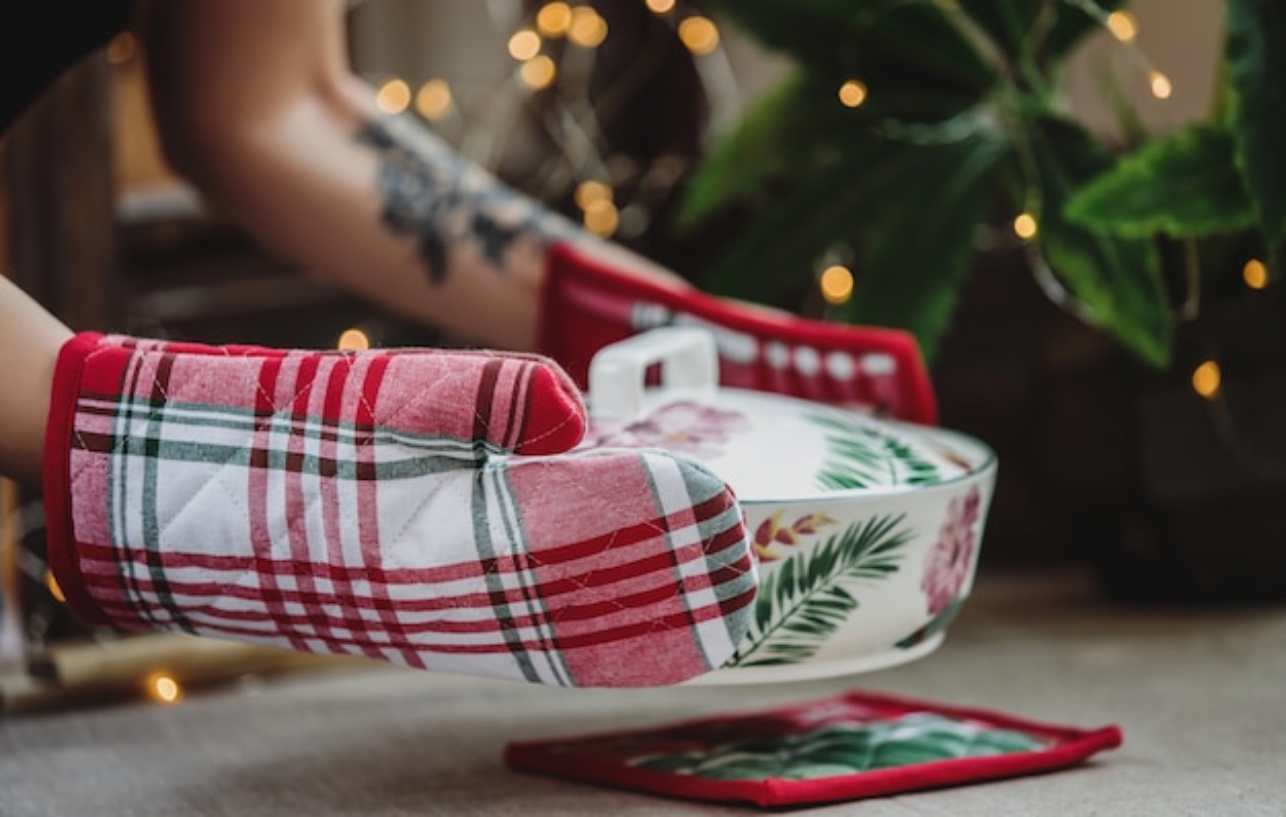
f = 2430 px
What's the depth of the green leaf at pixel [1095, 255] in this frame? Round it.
134 cm
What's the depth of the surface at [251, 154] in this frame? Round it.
135 cm
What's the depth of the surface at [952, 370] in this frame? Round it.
175 cm
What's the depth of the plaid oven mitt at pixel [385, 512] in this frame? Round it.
97 cm
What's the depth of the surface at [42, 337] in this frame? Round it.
102 cm
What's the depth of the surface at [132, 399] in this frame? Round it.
100 cm
